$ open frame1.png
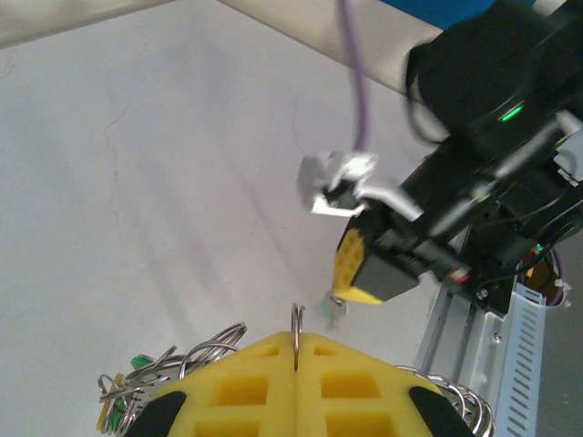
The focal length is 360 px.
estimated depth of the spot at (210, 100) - 22.1 inches.
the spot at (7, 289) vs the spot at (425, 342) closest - The spot at (7, 289).
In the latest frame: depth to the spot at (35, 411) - 10.6 inches.
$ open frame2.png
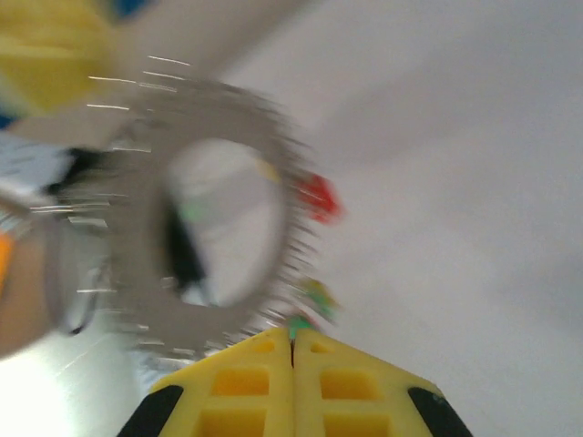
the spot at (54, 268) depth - 22.2 inches.
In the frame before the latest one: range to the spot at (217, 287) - 14.4 inches.
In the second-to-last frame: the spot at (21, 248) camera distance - 13.7 inches.
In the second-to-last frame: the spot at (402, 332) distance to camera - 14.9 inches.
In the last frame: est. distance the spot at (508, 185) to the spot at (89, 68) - 12.9 inches.
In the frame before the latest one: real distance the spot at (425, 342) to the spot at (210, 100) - 17.9 inches.
